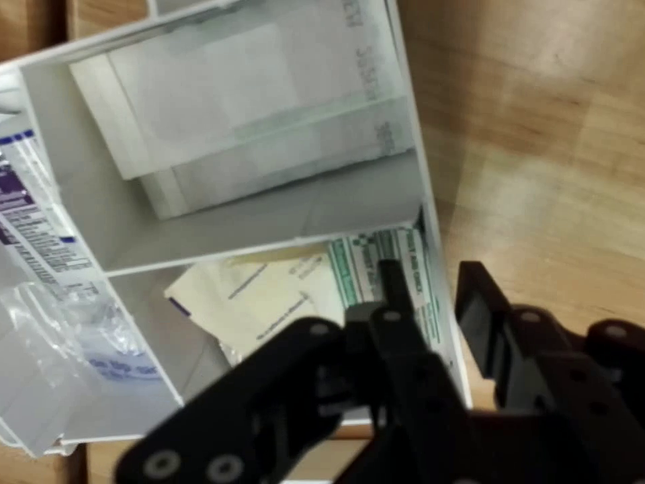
Of the two, point <91, 112> and point <527, 407>, the farther is point <91, 112>.
Straight-line distance, point <276, 353> to point <443, 156>: 10 centimeters.
From the lens, point <267, 105> is about 15 centimeters away.
The estimated depth of point <276, 353> from the camera is 11 centimeters.
Straight-line distance, point <152, 183> to point <267, 105>: 6 centimeters.
Point <91, 112> and point <621, 290> sit about 21 centimeters from each other.
From the viewpoint of this photo, point <152, 183> is 18 centimeters away.
